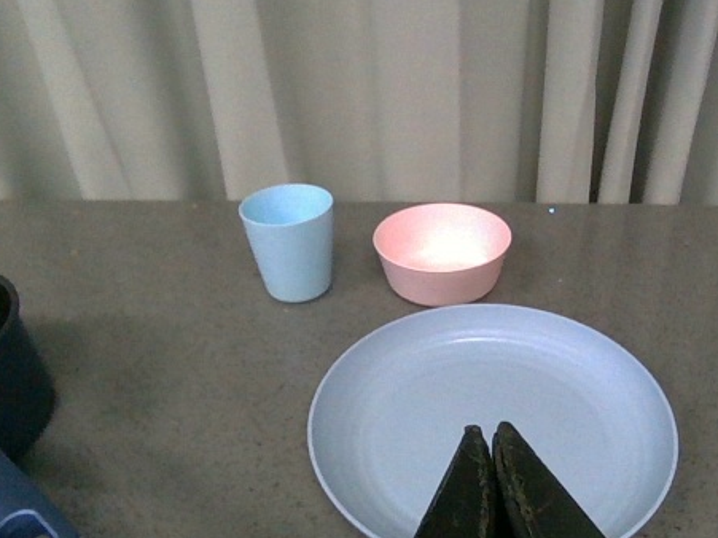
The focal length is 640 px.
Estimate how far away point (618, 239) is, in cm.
64.3
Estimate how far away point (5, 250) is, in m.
0.636
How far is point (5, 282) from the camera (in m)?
0.427
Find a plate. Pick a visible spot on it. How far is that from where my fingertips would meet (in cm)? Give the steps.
Where the fingertips would meet: at (486, 441), depth ≈ 10.0 cm
Plate: at (444, 370), depth ≈ 46.1 cm
Ahead = object depth - fingertip depth = 46.1 - 10.0 = 36.1 cm
Right of the fingertips ≈ -0.2 cm
Down from the fingertips ≈ 2.9 cm
Total distance = √(ahead² + right² + down²) = √(36.1² + (-0.2)² + 2.9²) = 36.2 cm
